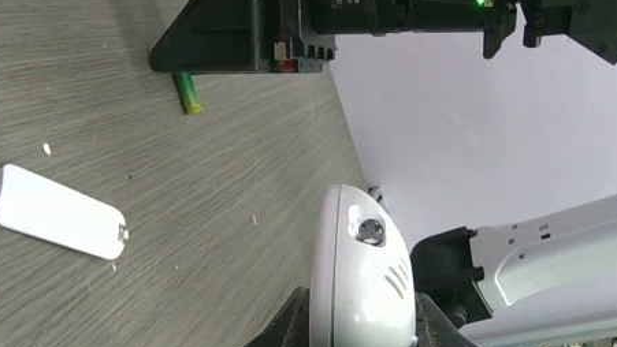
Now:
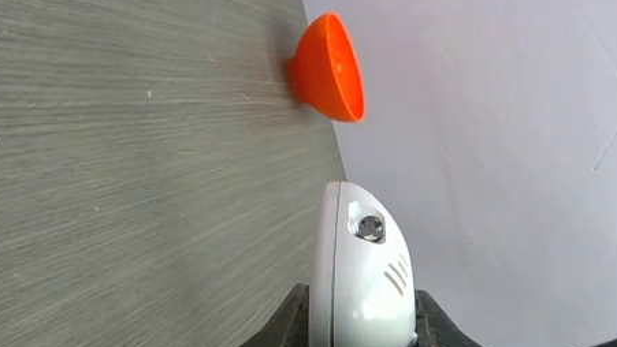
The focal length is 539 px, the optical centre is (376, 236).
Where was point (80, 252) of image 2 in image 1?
[96, 80]
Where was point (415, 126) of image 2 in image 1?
hidden
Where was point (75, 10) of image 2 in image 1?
out of view
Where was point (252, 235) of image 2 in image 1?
[242, 97]
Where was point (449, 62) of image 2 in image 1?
out of view
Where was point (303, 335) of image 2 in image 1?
on the gripper
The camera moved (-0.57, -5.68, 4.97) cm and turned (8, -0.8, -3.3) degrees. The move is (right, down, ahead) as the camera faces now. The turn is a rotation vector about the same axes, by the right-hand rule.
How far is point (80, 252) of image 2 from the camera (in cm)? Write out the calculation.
Match in image 1: (96, 80)
Lens distortion: small
Without the rotation = (96, 80) rotated by (-8, 0.8, 3.3) degrees = (121, 145)
Shift in y = 145 − 252 = -107 px
Pixels from centre = 145 − 236 = -91 px
Depth = (focal length × move down − pixels from centre × move ahead) / shift = (539 × (-5.68) − (-91) × 4.97) / (-107) = (-3061.52 − (-452.27)) / (-107) = -2609.25 / (-107) = 24.4 cm
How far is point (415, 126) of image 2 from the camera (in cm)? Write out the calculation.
Match in image 1: hidden, so can't triangulate
Depth ≈ 68.7 cm
